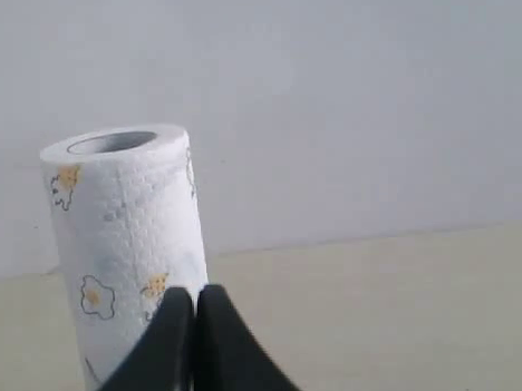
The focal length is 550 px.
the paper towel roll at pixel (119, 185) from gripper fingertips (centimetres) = 15.6
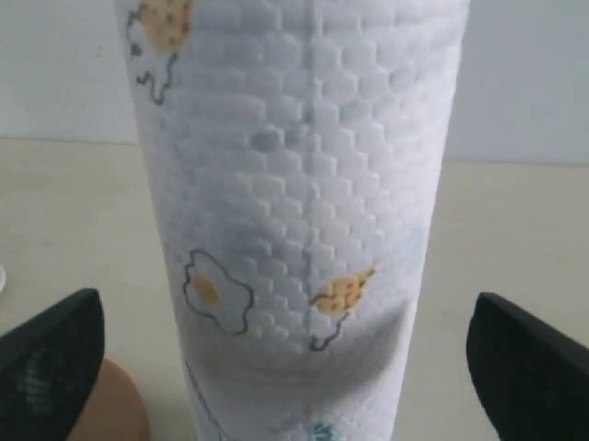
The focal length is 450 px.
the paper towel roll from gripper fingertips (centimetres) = 6.0
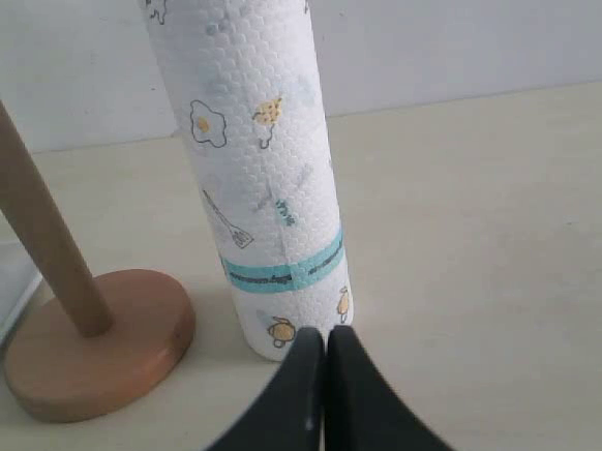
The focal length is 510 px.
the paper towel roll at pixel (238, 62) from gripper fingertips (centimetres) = 16.3
